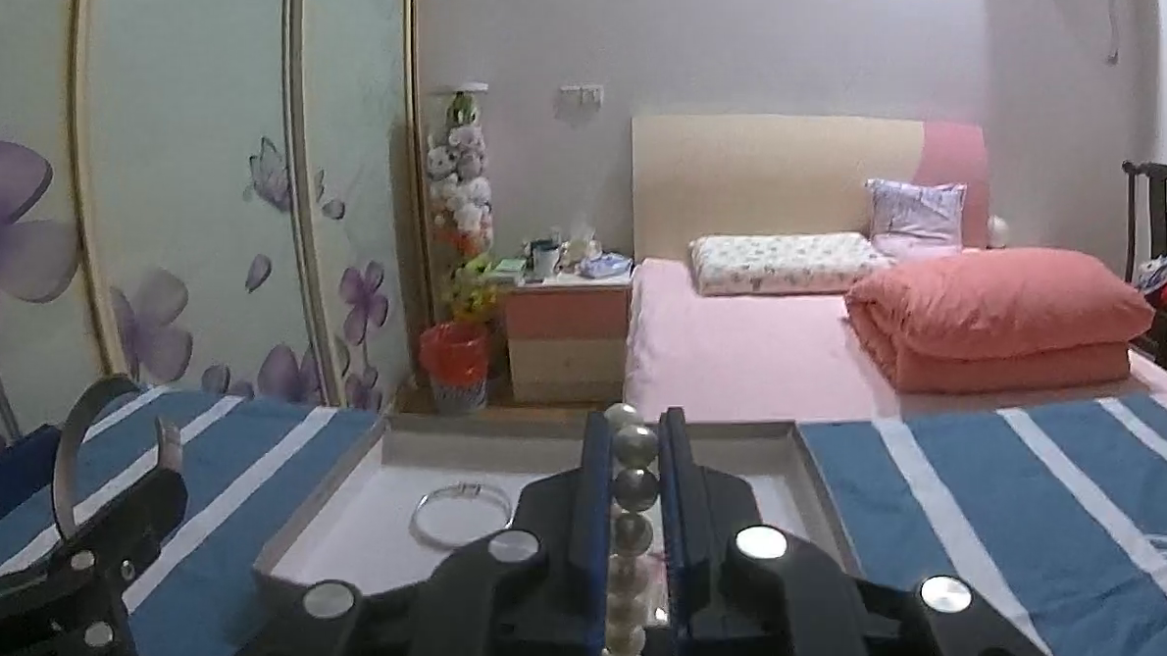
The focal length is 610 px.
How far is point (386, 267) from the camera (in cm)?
208.7
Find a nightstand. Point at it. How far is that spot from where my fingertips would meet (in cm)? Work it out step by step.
Where the fingertips would meet: pixel (640, 448), depth ≈ 12.9 cm
Nightstand: pixel (564, 326), depth ≈ 212.6 cm
Forward = object depth - fingertip depth = 212.6 - 12.9 = 199.7 cm
Right of the fingertips ≈ -25.2 cm
Down from the fingertips ≈ 11.9 cm
Total distance = sqrt(forward^2 + right^2 + down^2) = sqrt(199.7^2 + (-25.2)^2 + 11.9^2) = 201.6 cm
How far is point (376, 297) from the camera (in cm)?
199.2
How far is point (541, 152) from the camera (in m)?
2.328
